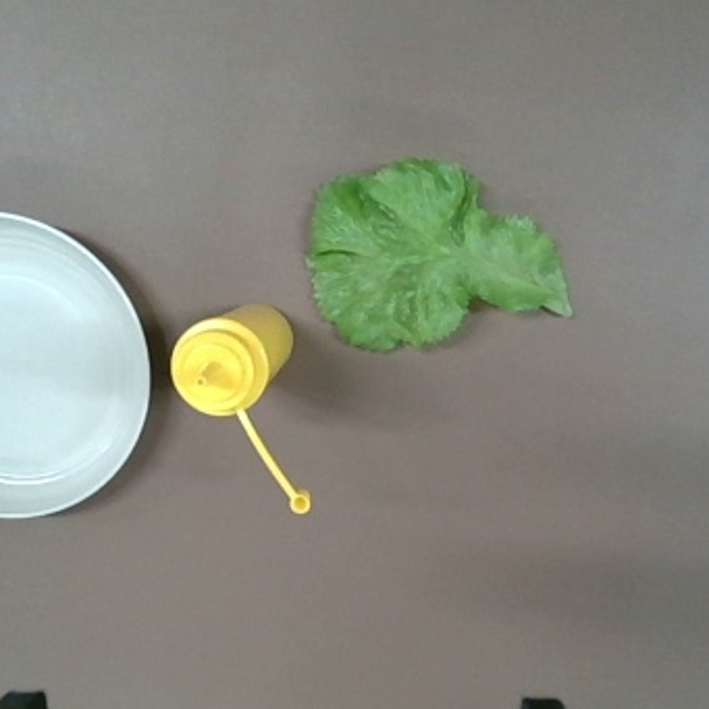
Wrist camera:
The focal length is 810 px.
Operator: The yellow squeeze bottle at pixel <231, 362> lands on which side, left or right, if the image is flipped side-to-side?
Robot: right
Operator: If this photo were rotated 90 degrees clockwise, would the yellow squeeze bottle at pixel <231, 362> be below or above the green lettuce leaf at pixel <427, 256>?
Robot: above
